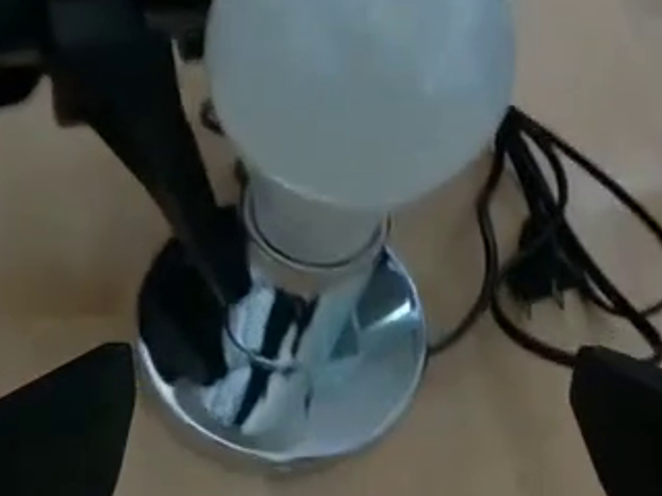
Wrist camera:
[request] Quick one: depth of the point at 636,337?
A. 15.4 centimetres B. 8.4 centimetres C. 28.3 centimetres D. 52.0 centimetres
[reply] C
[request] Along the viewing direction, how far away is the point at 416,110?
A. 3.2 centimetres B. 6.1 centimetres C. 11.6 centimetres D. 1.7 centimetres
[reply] C
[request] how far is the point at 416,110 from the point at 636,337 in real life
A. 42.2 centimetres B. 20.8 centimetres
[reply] B
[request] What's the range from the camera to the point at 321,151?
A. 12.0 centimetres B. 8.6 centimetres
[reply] A
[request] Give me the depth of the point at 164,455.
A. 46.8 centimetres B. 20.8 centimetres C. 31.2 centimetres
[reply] B
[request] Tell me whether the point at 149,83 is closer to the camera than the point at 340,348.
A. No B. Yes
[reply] B
